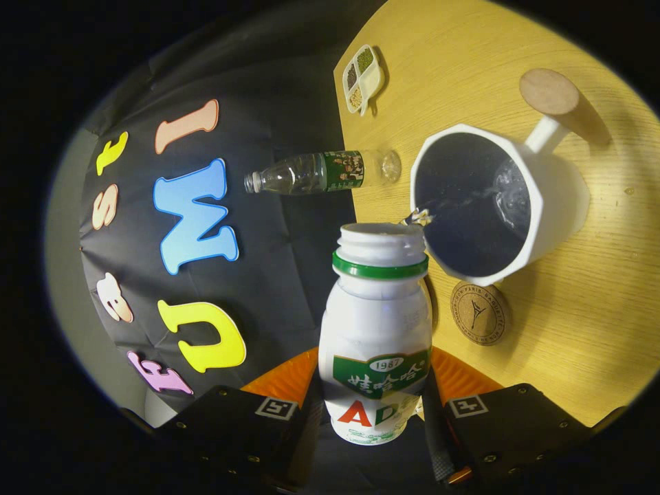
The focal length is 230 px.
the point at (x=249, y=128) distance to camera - 591 mm
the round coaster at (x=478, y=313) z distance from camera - 203 mm
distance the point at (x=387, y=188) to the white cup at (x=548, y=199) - 319 mm
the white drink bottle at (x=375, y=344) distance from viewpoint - 82 mm
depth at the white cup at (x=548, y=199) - 48 mm
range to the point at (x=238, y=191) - 607 mm
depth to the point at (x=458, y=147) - 85 mm
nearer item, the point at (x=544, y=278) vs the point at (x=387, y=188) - the point at (x=544, y=278)
